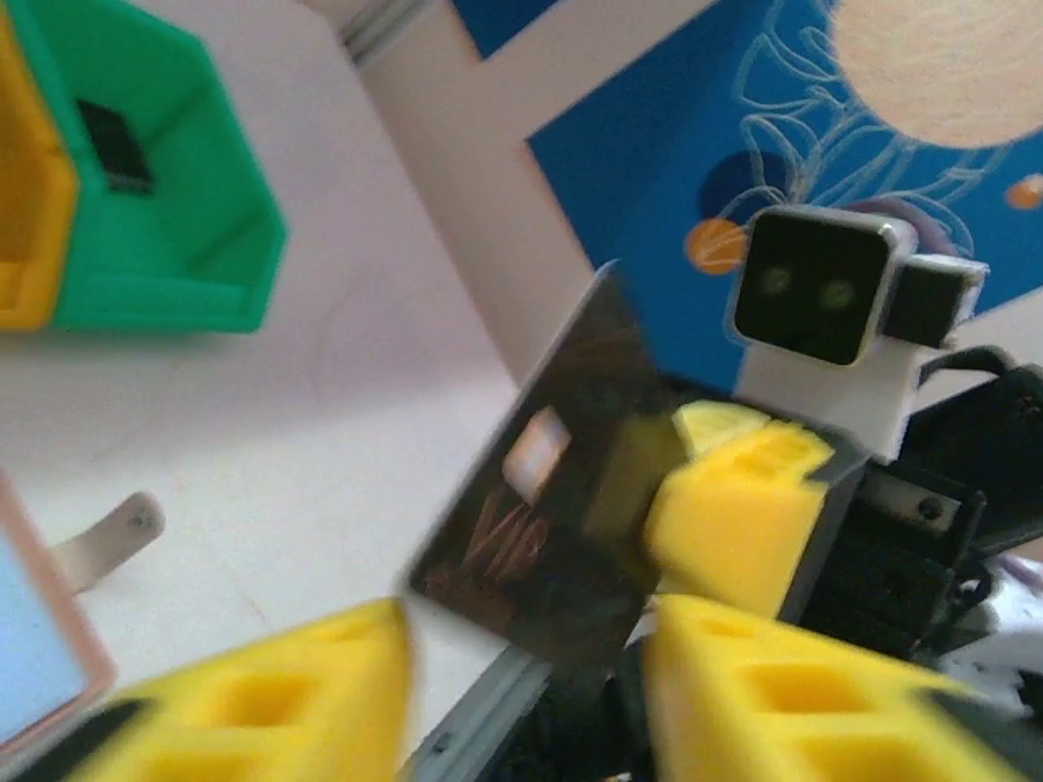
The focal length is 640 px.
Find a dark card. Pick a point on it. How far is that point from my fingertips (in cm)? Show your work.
Where the fingertips would meet: at (533, 628), depth ≈ 9.4 cm
Dark card: at (538, 491), depth ≈ 9.7 cm
Ahead = object depth - fingertip depth = 9.7 - 9.4 = 0.3 cm
Right of the fingertips ≈ 0.1 cm
Down from the fingertips ≈ -2.0 cm
Total distance = sqrt(ahead^2 + right^2 + down^2) = sqrt(0.3^2 + 0.1^2 + (-2.0)^2) = 2.0 cm
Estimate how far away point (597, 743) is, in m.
0.437
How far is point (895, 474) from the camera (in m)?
0.184
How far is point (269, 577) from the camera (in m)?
0.350
